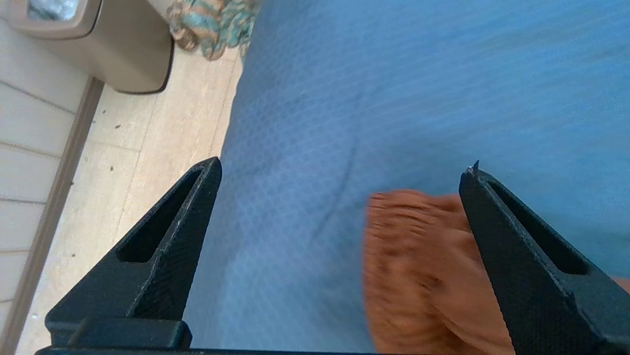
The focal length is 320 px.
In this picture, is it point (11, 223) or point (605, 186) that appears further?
point (11, 223)

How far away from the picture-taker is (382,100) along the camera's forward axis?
0.227 meters

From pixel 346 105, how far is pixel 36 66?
0.966 m

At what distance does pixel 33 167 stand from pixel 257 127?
0.983 m

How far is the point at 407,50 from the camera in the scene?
23.0 centimetres

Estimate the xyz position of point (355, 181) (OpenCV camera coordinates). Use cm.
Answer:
(2.7, 0.1, 22.0)

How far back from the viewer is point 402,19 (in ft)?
0.767

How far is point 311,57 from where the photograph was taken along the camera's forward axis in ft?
0.775

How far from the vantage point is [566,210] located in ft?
0.679

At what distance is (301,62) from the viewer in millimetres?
237

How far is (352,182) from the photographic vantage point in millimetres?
220

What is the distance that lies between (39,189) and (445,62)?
3.707 ft

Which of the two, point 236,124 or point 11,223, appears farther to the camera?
point 11,223

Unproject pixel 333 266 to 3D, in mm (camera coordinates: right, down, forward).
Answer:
(12, 57, 212)

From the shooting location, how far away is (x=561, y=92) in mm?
219

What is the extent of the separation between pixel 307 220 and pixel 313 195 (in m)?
0.017
